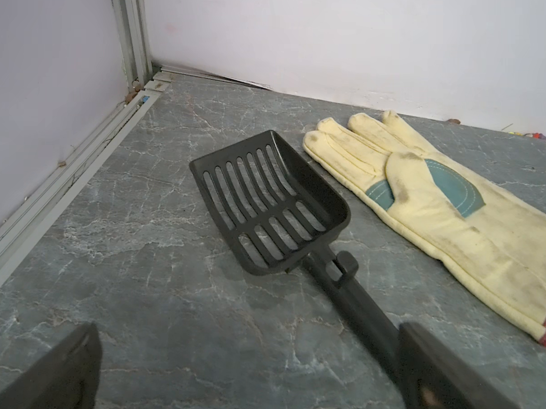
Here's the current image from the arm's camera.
Is the target, the worn work glove at column 516, row 257, left or right of where the fingers are?
A. right B. left
A
How far must I push the gripper forward so the fingertips line up with the worn work glove at column 516, row 257?
A. 19 cm B. 8 cm C. 13 cm D. 29 cm
C
